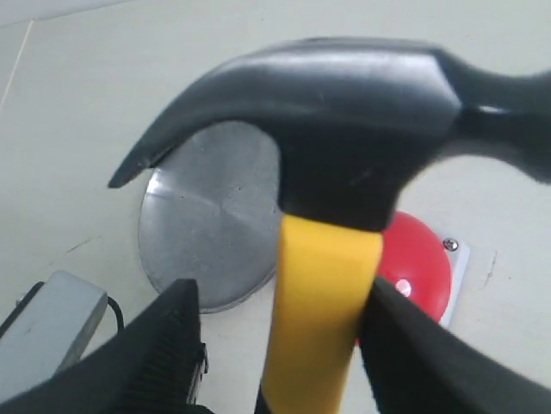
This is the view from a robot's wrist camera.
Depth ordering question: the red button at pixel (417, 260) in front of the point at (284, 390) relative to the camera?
Nope.

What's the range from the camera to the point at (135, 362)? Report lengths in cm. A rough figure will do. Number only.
8

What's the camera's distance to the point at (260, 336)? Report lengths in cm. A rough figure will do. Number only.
37

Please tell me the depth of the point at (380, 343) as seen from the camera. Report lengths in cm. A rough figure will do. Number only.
10

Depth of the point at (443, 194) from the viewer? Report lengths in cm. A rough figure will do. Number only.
32

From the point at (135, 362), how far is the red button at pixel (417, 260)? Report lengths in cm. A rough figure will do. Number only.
21

